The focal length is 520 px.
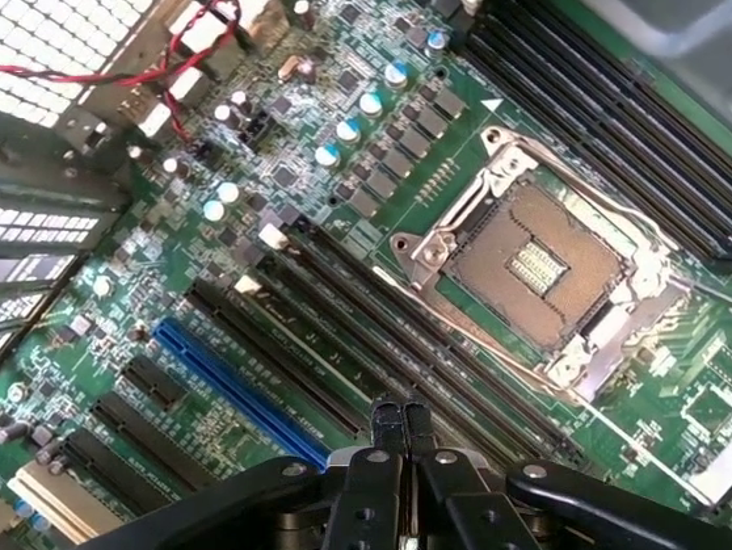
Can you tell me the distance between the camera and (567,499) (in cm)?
9.5

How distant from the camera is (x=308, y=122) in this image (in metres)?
0.207

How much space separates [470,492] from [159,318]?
0.158m

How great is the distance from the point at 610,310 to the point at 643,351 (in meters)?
0.024

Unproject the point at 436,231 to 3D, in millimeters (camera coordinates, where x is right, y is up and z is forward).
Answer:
(28, 17, 203)

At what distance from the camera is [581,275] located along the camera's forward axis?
0.674ft

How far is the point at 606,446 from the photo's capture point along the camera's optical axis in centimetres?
21.0

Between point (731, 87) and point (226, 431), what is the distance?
0.236m

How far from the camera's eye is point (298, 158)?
20.8 centimetres

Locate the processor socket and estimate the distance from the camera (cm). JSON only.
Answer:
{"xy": [539, 267], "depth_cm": 20.7}

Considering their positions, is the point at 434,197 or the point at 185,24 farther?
the point at 434,197

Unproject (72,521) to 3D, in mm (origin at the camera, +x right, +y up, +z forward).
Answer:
(-116, -98, 202)

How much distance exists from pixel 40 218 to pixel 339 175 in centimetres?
10.6

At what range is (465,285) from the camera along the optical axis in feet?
0.676

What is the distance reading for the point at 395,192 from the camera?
20.7 centimetres

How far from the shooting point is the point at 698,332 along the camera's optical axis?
0.678 ft

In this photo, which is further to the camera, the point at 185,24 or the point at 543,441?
the point at 543,441
